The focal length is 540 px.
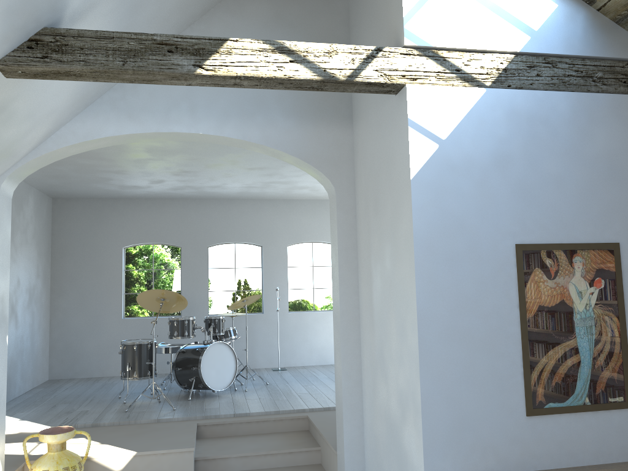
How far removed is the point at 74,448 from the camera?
4898mm

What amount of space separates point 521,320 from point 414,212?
94cm

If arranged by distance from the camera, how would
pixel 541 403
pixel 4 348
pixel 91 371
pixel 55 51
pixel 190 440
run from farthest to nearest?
pixel 91 371
pixel 190 440
pixel 4 348
pixel 541 403
pixel 55 51

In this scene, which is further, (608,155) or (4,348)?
(4,348)

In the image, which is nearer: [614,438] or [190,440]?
[614,438]

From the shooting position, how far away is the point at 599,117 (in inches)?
142

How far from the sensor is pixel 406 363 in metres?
3.42

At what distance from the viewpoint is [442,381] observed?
3222 mm

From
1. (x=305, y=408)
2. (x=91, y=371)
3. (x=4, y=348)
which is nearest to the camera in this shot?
(x=4, y=348)

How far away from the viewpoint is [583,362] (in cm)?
340

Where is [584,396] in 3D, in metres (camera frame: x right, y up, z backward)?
(1.68, -1.00, -3.38)

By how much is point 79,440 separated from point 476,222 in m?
4.20

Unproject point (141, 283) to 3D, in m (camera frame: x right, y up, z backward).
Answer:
(-2.92, -0.81, -9.22)

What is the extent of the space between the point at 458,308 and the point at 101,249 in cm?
726

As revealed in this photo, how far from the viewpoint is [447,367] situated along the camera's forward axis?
127 inches

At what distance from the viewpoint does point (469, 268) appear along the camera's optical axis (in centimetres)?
333

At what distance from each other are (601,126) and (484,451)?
7.30 feet

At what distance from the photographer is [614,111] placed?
11.9 ft

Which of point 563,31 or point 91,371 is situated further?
point 91,371

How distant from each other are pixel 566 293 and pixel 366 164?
67.1 inches

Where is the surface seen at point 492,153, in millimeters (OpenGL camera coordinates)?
(1129, 517, -3434)

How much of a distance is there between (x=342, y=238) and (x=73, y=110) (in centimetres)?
230

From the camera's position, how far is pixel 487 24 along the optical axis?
3.52 metres
